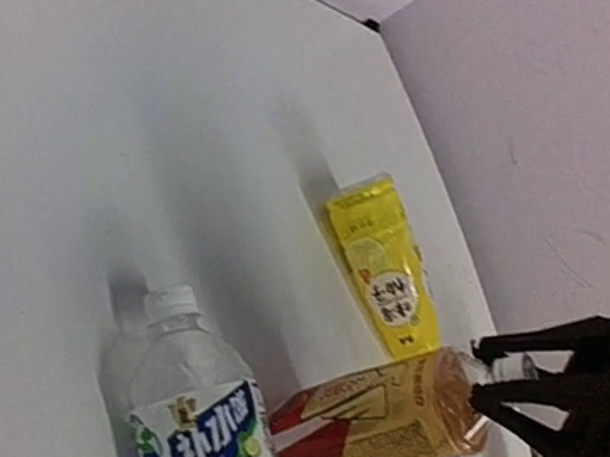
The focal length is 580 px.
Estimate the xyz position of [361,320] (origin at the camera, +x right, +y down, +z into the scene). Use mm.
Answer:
(53, 86, 539)

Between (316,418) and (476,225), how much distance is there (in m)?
0.569

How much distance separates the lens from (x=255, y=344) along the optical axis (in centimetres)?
41.9

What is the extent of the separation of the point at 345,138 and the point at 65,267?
0.409 meters

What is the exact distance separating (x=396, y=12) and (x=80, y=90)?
70.0 centimetres

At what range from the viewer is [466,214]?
2.875ft

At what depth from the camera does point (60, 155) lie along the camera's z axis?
34.7 cm

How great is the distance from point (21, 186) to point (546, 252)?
72.0 centimetres

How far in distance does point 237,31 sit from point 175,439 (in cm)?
43.1

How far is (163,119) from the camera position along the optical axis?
0.437 m

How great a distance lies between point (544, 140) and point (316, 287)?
493mm

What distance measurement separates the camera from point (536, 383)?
291mm

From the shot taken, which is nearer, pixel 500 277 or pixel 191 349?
pixel 191 349

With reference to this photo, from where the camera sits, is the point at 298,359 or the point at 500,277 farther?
the point at 500,277

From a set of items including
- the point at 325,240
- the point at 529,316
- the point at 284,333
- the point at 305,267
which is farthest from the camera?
the point at 529,316

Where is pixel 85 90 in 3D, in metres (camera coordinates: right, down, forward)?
(-0.156, -0.099, 0.385)

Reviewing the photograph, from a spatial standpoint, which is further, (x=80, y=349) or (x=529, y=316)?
(x=529, y=316)

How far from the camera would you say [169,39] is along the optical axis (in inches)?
19.00

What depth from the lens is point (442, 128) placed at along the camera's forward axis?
0.899 metres

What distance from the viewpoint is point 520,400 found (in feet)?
0.958

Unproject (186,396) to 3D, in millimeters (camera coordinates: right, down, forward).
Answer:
(-60, 87, 285)

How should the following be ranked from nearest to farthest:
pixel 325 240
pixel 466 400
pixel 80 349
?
pixel 80 349 < pixel 466 400 < pixel 325 240

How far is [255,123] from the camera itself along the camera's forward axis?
1.747 ft
